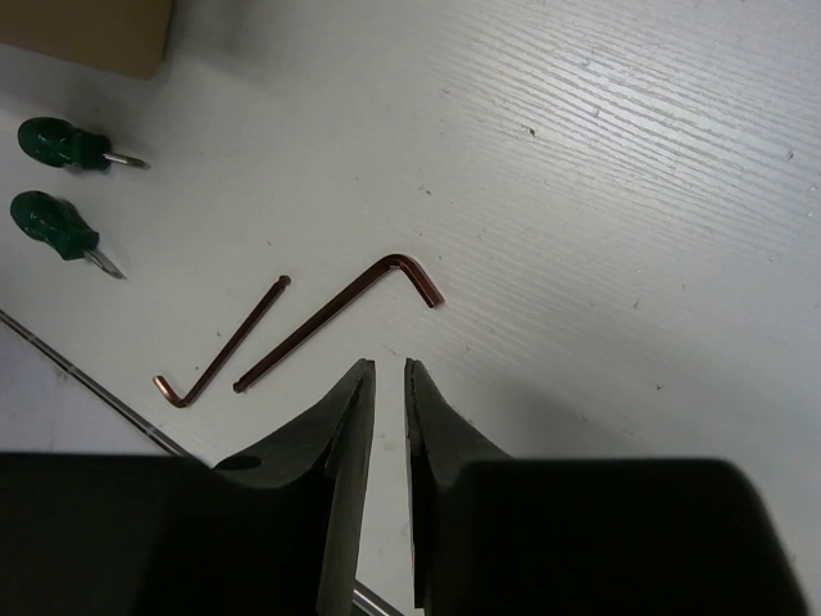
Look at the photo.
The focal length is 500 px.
Give the 3D coordinates of the hex key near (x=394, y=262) relative to the camera origin, in centimetres, with the axis convention x forward, y right, z down.
[28.3, -0.9, -3.0]
What are the camera-frame x, y, z coordinates of the green handle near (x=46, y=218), in centimetres? The axes are x forward, y right, z down.
[36.3, -26.6, -7.1]
